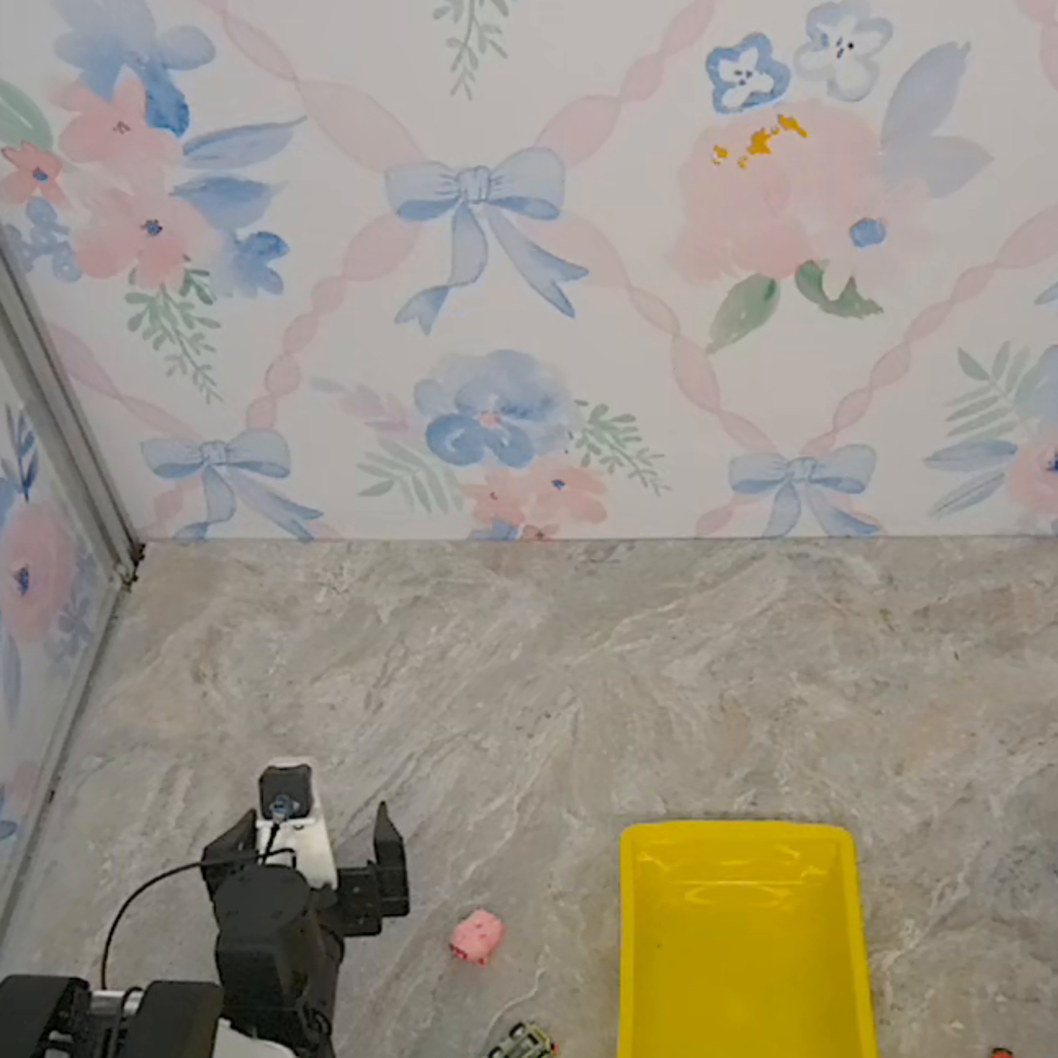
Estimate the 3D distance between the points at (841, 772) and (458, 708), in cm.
34.5
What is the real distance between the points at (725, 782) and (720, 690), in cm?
9.8
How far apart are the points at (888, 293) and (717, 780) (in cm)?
44.2
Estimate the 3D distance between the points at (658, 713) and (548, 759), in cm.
10.8
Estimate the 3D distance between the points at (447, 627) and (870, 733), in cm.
40.9
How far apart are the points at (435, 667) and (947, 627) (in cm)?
48.6
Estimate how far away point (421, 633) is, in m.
1.159
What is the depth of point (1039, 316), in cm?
105.5
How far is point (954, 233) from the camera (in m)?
1.000
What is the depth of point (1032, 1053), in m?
0.905
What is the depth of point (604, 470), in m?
1.194
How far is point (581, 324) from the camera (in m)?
1.069
